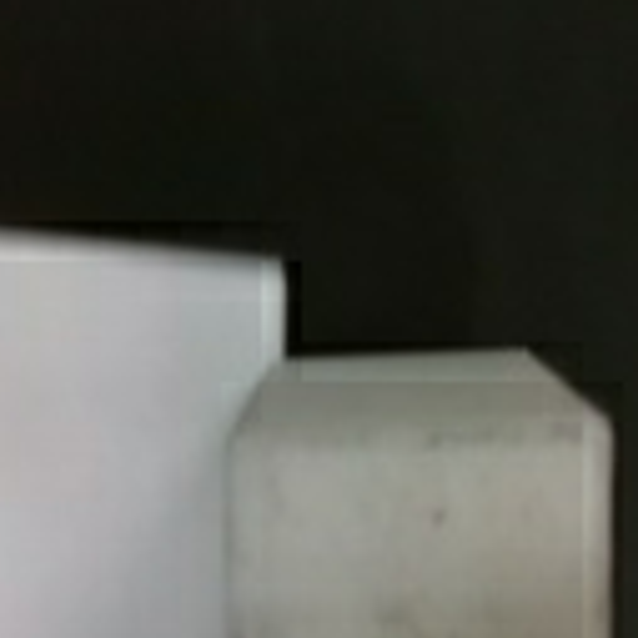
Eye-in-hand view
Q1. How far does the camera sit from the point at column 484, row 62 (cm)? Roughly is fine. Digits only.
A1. 10

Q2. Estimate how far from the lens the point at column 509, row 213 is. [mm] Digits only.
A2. 99

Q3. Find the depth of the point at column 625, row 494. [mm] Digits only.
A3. 104

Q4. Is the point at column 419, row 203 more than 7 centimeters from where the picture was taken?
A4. yes

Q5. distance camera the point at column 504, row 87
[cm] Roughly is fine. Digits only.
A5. 10

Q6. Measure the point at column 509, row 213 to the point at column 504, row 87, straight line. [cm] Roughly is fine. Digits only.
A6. 1

